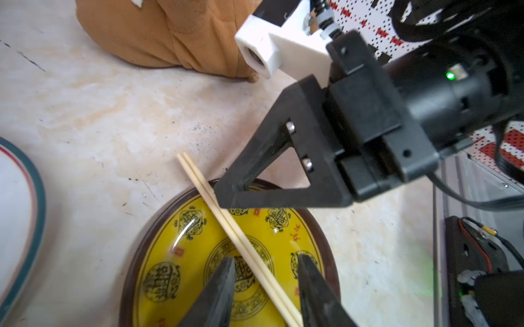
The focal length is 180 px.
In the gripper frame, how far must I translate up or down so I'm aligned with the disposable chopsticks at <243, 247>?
2.8 centimetres down.
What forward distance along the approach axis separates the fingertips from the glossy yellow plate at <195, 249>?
3.7 centimetres.
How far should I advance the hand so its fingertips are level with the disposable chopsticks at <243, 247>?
3.4 centimetres.
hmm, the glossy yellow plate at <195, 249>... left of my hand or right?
Left.
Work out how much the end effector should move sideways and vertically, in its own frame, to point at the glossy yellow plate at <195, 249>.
5.4 centimetres left; 3.4 centimetres down.
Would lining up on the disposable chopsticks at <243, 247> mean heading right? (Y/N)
N.
